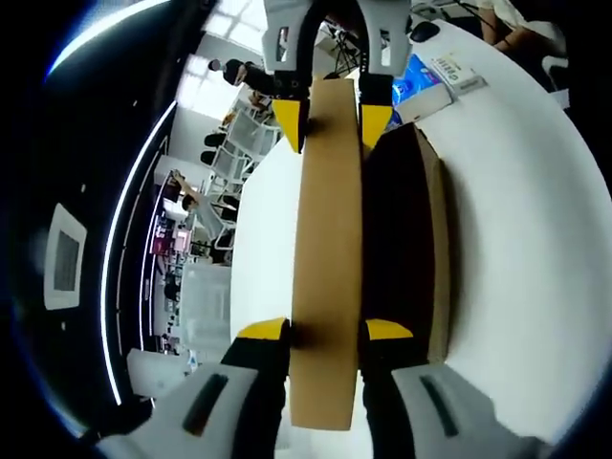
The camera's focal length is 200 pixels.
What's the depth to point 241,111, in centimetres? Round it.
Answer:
163 centimetres.
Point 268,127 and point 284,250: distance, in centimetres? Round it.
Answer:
Just about 190 centimetres.
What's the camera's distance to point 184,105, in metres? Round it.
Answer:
About 3.38 metres.
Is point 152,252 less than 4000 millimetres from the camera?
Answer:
yes
